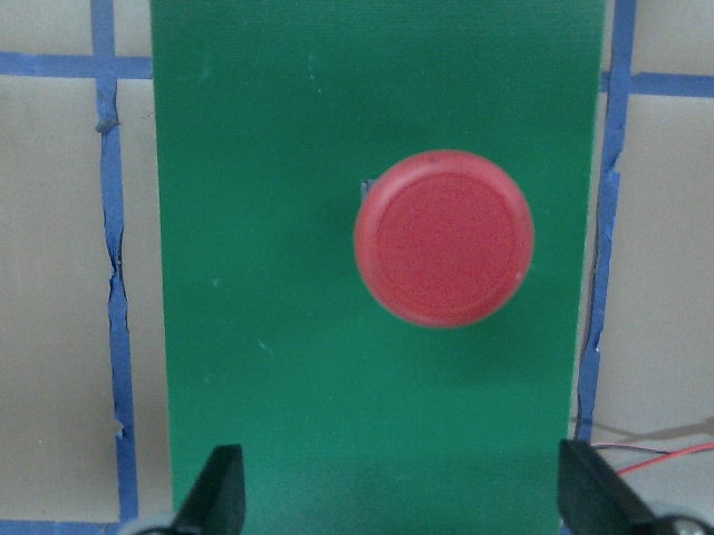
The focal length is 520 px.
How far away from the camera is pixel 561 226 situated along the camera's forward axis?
18.4cm

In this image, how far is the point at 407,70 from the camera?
17.6cm

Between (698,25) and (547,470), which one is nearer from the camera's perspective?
(547,470)

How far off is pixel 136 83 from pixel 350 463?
0.636ft

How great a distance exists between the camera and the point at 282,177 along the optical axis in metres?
0.179

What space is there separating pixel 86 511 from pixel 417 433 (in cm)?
19.8

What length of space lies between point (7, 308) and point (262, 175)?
0.171 meters

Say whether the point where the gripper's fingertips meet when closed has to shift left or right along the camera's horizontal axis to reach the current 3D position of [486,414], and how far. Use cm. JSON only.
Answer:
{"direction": "right", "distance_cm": 3.6}

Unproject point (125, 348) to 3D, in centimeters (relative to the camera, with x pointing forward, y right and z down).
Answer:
(26.2, -11.8, 4.1)

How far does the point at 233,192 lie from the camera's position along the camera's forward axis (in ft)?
0.587

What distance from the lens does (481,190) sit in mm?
149

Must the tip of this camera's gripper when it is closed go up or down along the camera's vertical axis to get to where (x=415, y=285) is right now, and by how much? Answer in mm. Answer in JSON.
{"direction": "up", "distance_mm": 52}

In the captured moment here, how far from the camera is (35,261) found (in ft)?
0.833

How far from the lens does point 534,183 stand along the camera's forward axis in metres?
0.182

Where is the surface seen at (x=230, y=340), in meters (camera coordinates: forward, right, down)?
(0.187, -0.047, 0.026)

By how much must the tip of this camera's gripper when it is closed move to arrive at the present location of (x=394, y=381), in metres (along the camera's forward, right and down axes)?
(0.033, 0.001, -0.015)

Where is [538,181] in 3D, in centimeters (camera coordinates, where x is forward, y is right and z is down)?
(18.2, 6.3, -3.0)

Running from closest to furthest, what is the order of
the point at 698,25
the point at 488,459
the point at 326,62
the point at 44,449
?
the point at 326,62 < the point at 488,459 < the point at 698,25 < the point at 44,449

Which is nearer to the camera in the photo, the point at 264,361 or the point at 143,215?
the point at 264,361

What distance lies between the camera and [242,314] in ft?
0.610

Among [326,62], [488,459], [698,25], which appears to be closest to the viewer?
[326,62]

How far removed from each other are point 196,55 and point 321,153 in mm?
52

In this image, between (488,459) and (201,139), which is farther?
(488,459)

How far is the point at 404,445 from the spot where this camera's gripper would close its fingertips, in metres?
0.038

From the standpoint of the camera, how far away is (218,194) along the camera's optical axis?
17.9 cm

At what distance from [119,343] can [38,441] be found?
7.1 cm

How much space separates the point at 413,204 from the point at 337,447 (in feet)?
0.331
